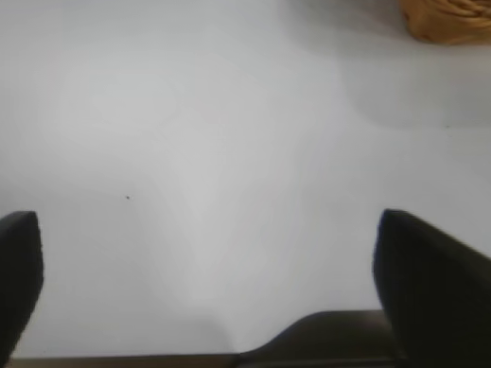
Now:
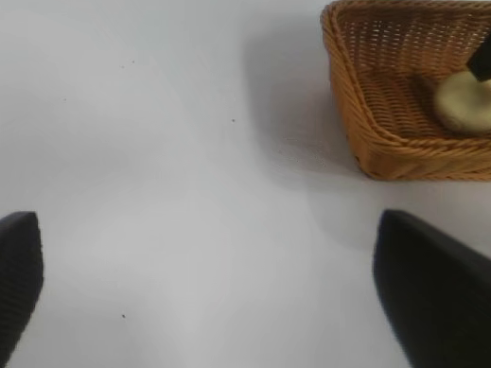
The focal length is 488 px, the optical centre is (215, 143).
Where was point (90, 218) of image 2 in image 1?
[85, 84]
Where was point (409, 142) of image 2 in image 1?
[485, 10]
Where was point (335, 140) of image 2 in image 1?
out of view
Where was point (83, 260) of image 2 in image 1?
[81, 135]
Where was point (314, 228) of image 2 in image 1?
[344, 102]
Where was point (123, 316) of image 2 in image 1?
[127, 197]
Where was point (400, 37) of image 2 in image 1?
out of view
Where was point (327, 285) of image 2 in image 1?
[353, 169]
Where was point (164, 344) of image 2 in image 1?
[172, 230]
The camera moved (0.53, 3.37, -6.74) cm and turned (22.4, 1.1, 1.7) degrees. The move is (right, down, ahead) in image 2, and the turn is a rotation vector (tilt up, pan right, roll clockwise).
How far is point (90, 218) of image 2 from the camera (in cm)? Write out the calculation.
In image 1: (85, 84)
Lens distortion: small
With the camera's turn undone = (85, 84) rotated by (-22.4, -1.1, -1.7) degrees = (72, 283)
Shift in y = 283 - 218 = 65 px
Pixels from centre = 283 - 143 = 140 px
Depth = (focal length * move down - pixels from centre * move ahead) / shift = (488 * 3.37 - 140 * (-6.74)) / 65 = (1644.56 - (-943.6)) / 65 = 2588.16 / 65 = 39.8 cm
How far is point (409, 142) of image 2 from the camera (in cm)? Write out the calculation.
In image 1: (485, 10)
Lens distortion: small
With the camera's turn undone = (485, 10) rotated by (-22.4, -1.1, -1.7) degrees = (464, 197)
Shift in x = 464 - 409 = 55 px
Pixels from centre = 464 - 215 = 249 px
Depth = (focal length * move right - pixels from centre * move ahead) / shift = (488 * 0.53 - 249 * (-6.74)) / 55 = (258.64 - (-1678.26)) / 55 = 1936.9 / 55 = 35.2 cm
